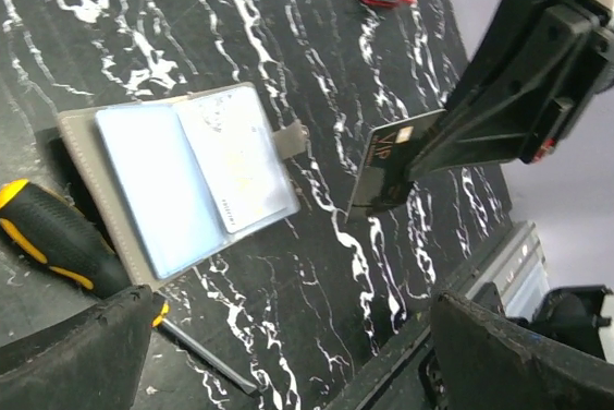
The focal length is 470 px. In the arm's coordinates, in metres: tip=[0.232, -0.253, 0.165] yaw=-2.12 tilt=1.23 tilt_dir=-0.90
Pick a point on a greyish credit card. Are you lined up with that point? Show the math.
Greyish credit card: pixel (381, 188)
Going straight down, the gripper lands at: (94, 315)
Error right in the image ≈ 0.139 m
Error up in the image ≈ 0.084 m
Image right, in the arm's axes = (cos(yaw), sin(yaw)) = (cos(-2.12), sin(-2.12)) = (-0.522, -0.853)
Image up, in the arm's axes = (-sin(yaw), cos(yaw)) = (0.853, -0.522)
Move = error right × image right + error up × image up = 0.139 × (-0.522, -0.853) + 0.084 × (0.853, -0.522) = (-0.001, -0.162) m
Target = tip + move = (0.232, -0.253) + (-0.001, -0.162) = (0.231, -0.415) m
Length of the move = √((-0.001)² + (-0.162)²) = 0.162 m
Lined up (within 0.02 m)? 0.162 ≥ 0.02, so no
